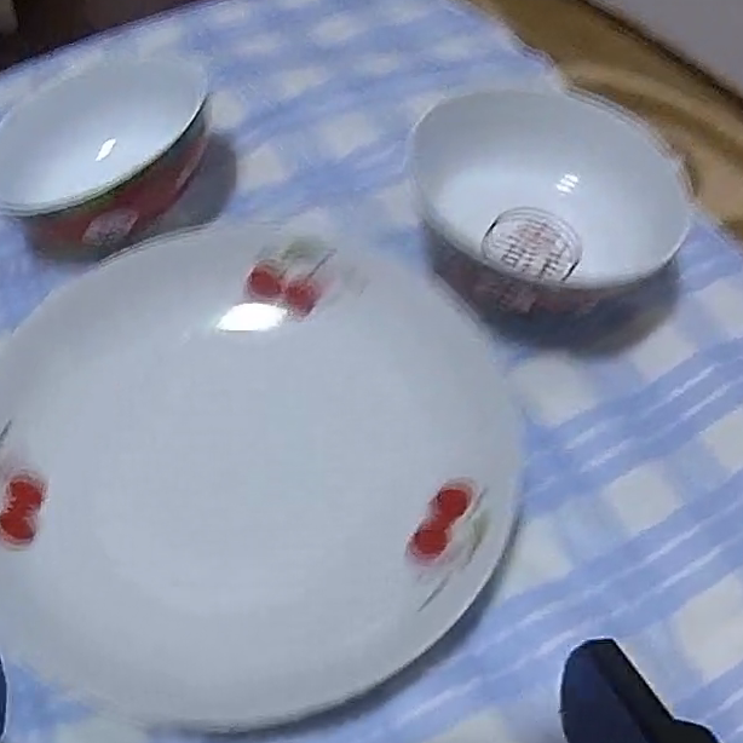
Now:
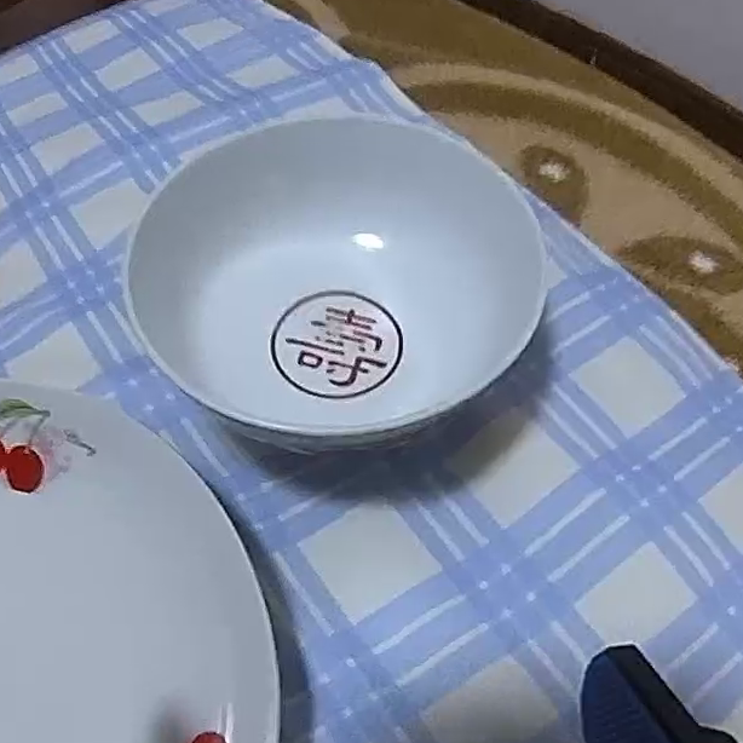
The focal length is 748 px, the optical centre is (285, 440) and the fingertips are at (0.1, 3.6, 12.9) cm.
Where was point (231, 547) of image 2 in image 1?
[481, 365]
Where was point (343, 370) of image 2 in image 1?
[539, 264]
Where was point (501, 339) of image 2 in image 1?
[652, 256]
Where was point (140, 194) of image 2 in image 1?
[369, 124]
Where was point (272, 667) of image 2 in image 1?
[515, 437]
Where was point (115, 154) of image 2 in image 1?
[343, 91]
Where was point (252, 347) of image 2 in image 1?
[476, 237]
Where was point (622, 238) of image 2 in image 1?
[727, 214]
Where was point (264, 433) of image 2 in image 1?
[505, 283]
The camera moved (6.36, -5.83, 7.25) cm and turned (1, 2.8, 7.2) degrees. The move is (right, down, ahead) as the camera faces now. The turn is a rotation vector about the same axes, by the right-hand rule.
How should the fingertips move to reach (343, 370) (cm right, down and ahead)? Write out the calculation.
Match in image 1: (539, 264)
Lens distortion: too large to triangulate
Estimated depth ≈ 22.7 cm
Right of the camera = (x - centre x) * depth / focal length = (343 - 285) * 22.7 / 748 = 1.8 cm
Down from the camera = (y - centre y) * depth / focal length = (370 - 440) * 22.7 / 748 = -2.1 cm
Offset = (right, down, depth) - fingertips = (1.8, -2.1, 22.7) - (0.1, 3.6, 12.9) = (1.7, -5.7, 9.8) cm
Would closing now pinch that exact spot? no
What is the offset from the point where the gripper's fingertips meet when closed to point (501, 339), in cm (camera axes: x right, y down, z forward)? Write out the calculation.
Match in image 1: (652, 256)
Lens distortion: too large to triangulate
Estimated depth ≈ 19.0 cm
Right of the camera ≈ 5.7 cm
Down from the camera ≈ -2.7 cm
Offset = (right, down, depth) - fingertips = (5.7, -2.7, 19.0) - (0.1, 3.6, 12.9) = (5.6, -6.3, 6.1) cm
Would closing now pinch that exact spot? no
